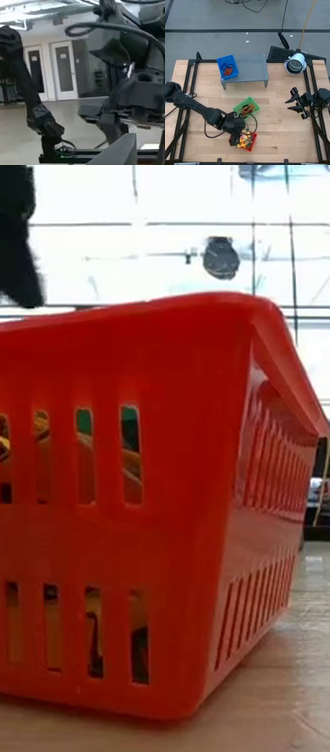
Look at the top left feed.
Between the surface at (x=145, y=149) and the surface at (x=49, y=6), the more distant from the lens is the surface at (x=49, y=6).
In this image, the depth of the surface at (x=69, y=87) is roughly 541 centimeters.
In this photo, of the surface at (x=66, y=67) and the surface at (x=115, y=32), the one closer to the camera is the surface at (x=115, y=32).
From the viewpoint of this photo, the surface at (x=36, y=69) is 563 centimeters away.
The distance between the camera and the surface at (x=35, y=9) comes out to 546 centimeters.
